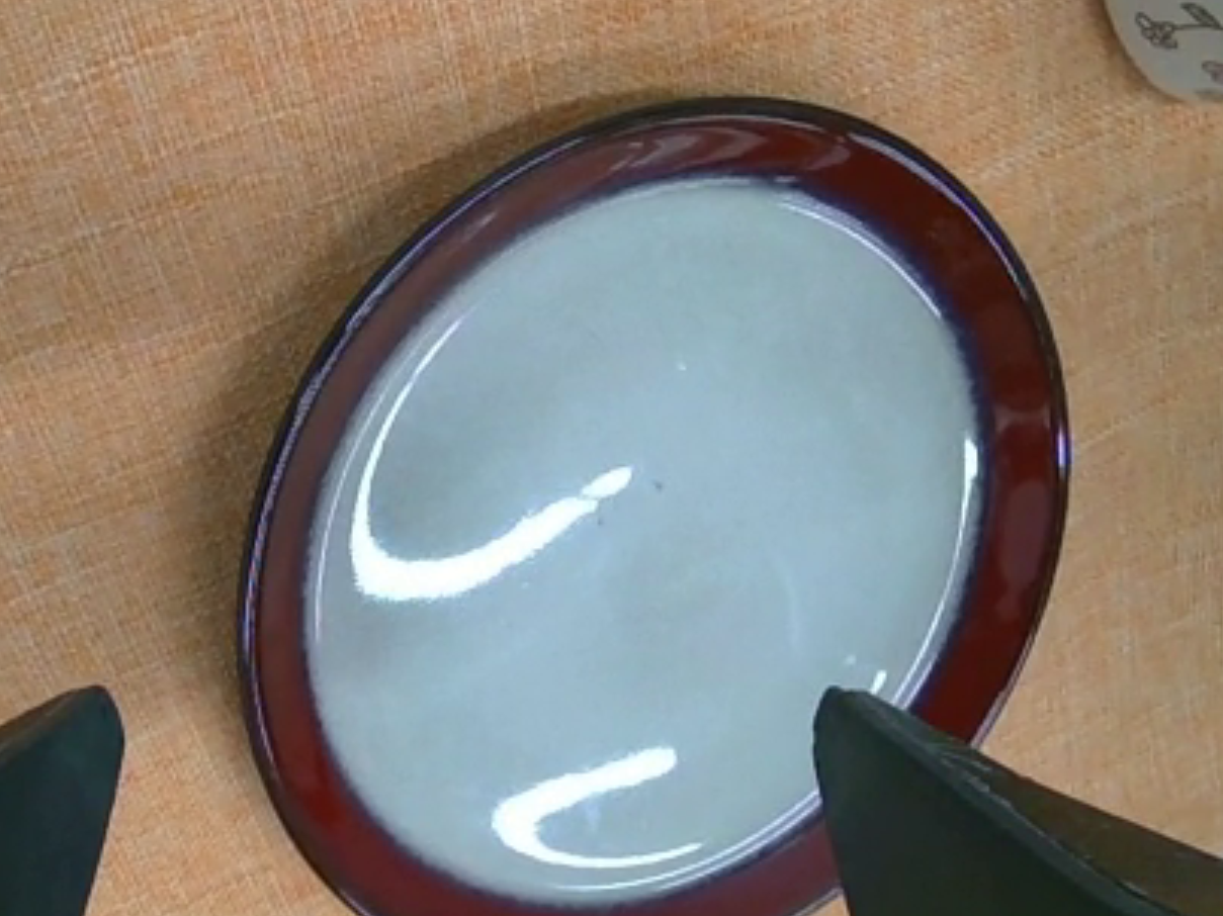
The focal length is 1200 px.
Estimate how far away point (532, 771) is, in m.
0.273
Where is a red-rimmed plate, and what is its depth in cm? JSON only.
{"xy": [681, 441], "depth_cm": 25.7}
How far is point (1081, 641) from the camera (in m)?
0.336
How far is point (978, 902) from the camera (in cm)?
10.2
